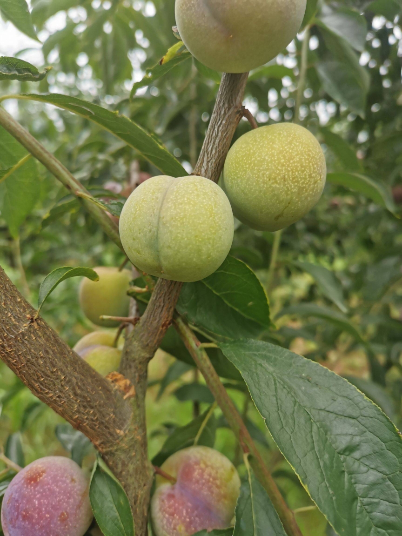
(1) Roughly how far is the yellow-green plum at pixel (177, 228) from the narrow pointed leaf at pixel (119, 130) in the actual scene? Report lengths in inches. No need to be exact.
Solution: Approx. 3 in
(2) More than 4.6 in between the camera and the yellow-green plum at pixel (177, 228)? Return a boolean.
Solution: True
(3) How far away does the spot at (226, 296) sit from the point where this was shot? Report lengths in inches. No need to be exact.
Solution: Approx. 11 in
(4) What's the camera's distance to the narrow pointed leaf at pixel (119, 130)? Report lengths in inches. No need to be exact.
Solution: Approx. 10 in
(5) How far back from the lens is the spot at (252, 350)? Report lengths in inches. No need to be exact.
Solution: Approx. 10 in
(6) How far back from the lens is the spot at (176, 233)? Report lengths in inches. No need to be exact.
Solution: Approx. 8 in
(7) Estimate how far from the lens the spot at (191, 308) is. Report lengths in inches. No need to be exact.
Solution: Approx. 11 in
